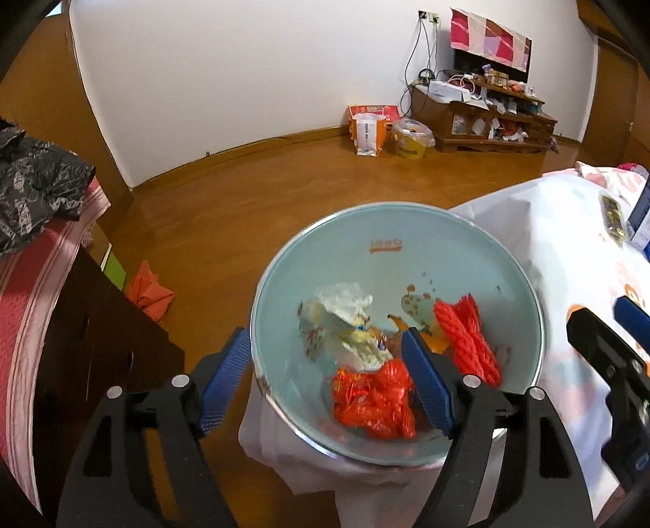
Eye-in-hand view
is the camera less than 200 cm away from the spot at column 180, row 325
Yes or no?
Yes
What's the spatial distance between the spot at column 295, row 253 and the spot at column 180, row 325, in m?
Looks like 0.871 m.
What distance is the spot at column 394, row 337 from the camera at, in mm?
Estimated at 326 mm.
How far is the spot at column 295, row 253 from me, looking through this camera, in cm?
Around 21.3 cm.
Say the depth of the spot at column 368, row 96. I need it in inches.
Looks like 60.1 in.
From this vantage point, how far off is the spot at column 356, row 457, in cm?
That's 10.4 cm.
